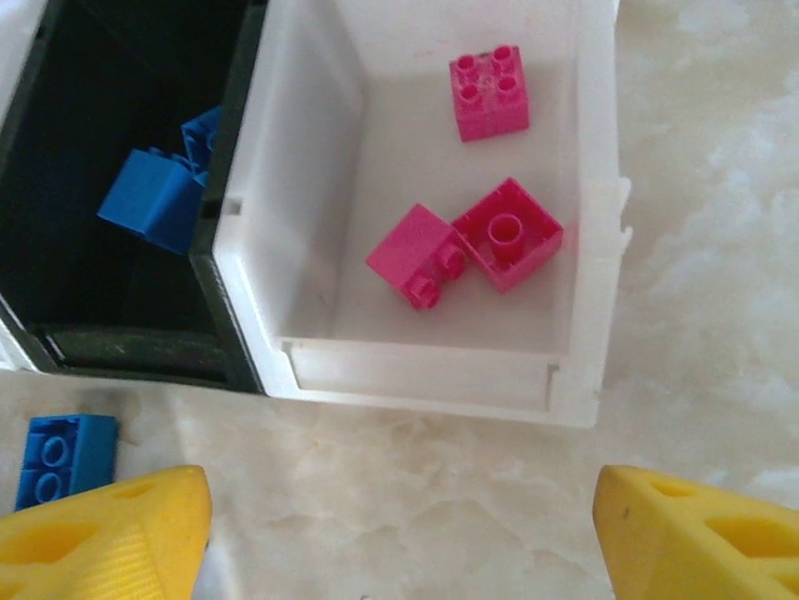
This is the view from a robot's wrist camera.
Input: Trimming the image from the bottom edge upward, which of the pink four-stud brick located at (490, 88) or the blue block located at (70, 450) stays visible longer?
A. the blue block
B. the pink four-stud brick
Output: B. the pink four-stud brick
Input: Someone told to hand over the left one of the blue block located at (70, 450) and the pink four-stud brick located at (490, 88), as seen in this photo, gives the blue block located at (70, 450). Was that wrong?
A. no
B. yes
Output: A. no
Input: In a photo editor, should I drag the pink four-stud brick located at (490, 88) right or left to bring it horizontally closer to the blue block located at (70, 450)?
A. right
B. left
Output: B. left
